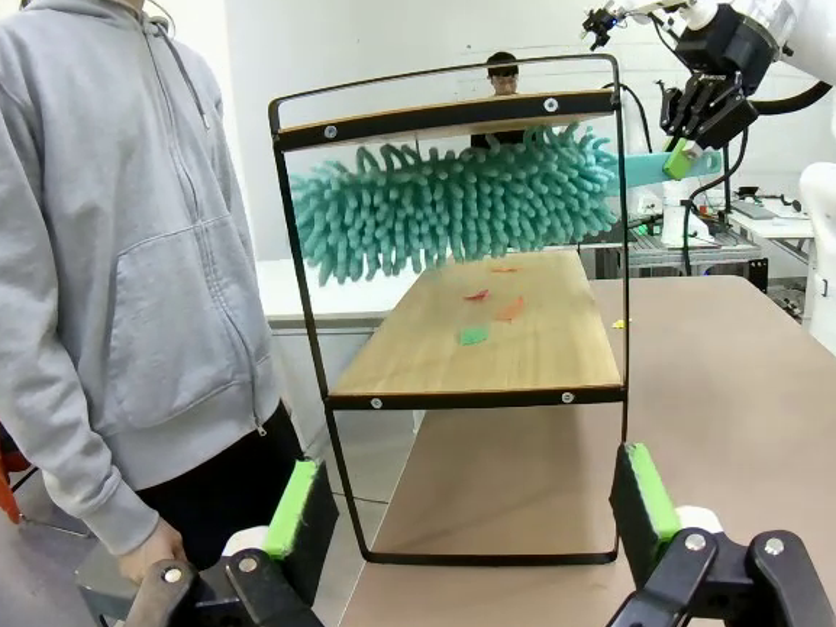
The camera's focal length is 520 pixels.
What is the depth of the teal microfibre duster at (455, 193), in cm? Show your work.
True size ≈ 8.3 cm
Edge pixels: (450, 151), (464, 259)
Size in the image = √((464 − 450)² + (259 − 151)²) = 109 px
Depth = focal length × true size / size in the image = 520 × 8.3 / 109 = 39.6 cm
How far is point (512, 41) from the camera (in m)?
2.957
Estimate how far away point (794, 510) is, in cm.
37.1
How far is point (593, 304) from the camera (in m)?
0.461
